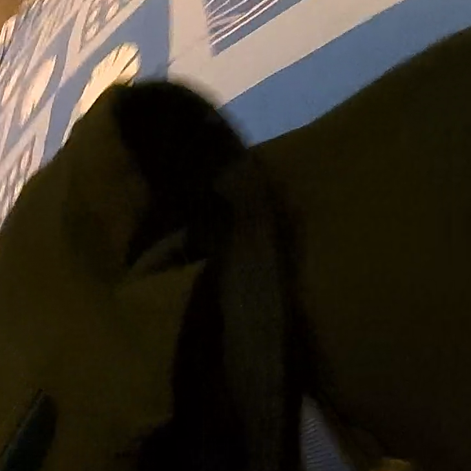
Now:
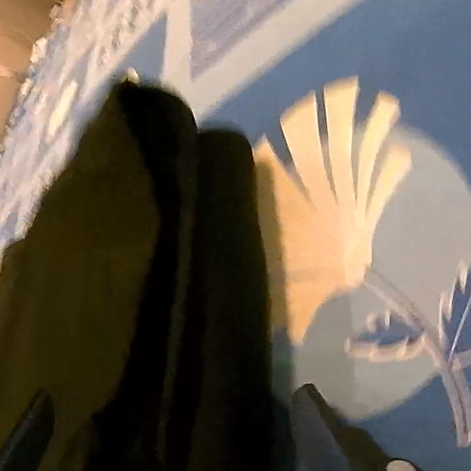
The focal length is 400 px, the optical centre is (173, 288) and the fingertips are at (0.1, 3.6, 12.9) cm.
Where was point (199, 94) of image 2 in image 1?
[222, 72]
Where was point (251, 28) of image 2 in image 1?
[280, 6]
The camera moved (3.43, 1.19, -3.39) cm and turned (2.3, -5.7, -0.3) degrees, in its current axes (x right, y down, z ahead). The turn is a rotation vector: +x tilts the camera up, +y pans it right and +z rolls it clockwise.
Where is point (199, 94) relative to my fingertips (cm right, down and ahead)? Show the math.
Match in image 1: (222, 72)
Lens distortion: noticeable, but triangulation still works here
Corrected for the turn = (222, 72) rotated by (-2.3, 5.7, 0.3) degrees = (263, 89)
Shift in x = 263 - 199 = 64 px
Pixels from centre = 263 - 173 = 90 px
Depth = (focal length * move right - pixels from centre * move ahead) / shift = (400 * 3.43 - 90 * (-3.39)) / 64 = (1372 - (-305.1)) / 64 = 1677.1 / 64 = 26.2 cm
Right of the camera ≈ 1.9 cm
Down from the camera ≈ -13.9 cm
Offset = (right, down, depth) - fingertips = (1.9, -13.9, 26.2) - (0.1, 3.6, 12.9) = (1.8, -17.5, 13.3) cm
Between the fingers? no
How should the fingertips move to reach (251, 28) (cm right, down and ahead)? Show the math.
Match in image 1: (280, 6)
Lens distortion: too large to triangulate
Depth by eye ≈ 22.2 cm
Right of the camera ≈ 5.2 cm
Down from the camera ≈ -17.4 cm
Offset = (right, down, depth) - fingertips = (5.2, -17.4, 22.2) - (0.1, 3.6, 12.9) = (5.1, -21.0, 9.3) cm
Between the fingers? no
